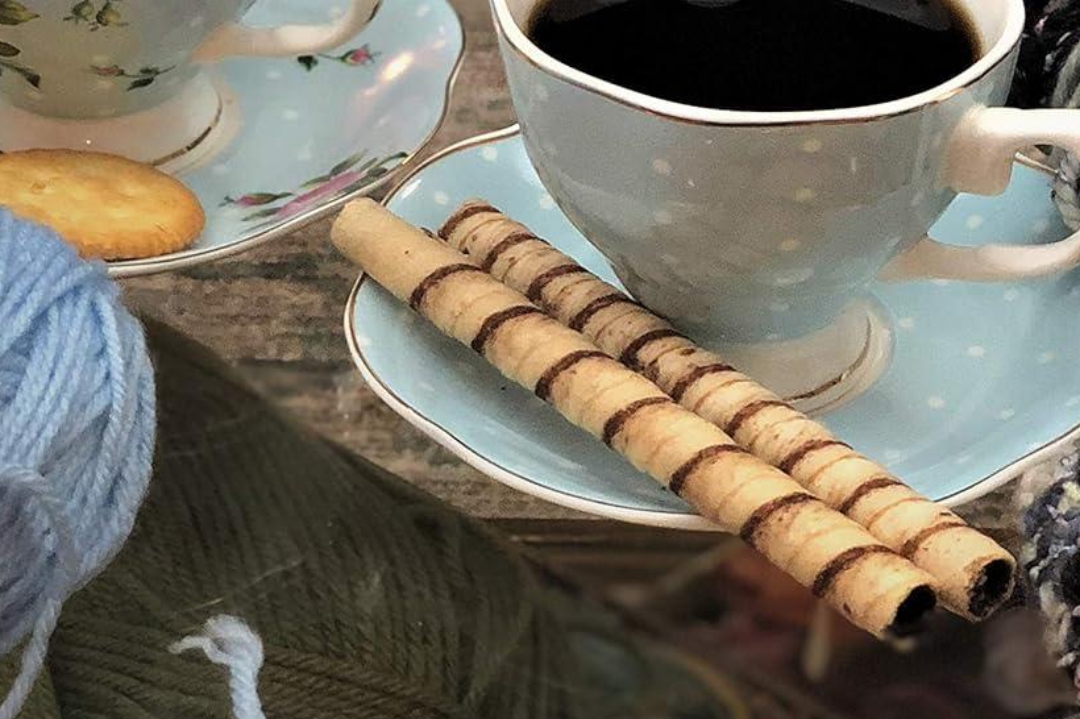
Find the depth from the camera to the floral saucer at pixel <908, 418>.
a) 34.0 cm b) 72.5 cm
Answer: b
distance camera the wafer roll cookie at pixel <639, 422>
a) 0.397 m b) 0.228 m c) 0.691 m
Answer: c
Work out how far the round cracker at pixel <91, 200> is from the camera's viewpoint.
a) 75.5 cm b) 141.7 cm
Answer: a
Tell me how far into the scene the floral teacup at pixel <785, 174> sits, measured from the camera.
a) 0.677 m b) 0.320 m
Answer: a
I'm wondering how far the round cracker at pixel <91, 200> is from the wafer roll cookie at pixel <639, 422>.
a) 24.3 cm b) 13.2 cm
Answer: b
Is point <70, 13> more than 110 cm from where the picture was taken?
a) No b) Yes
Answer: a
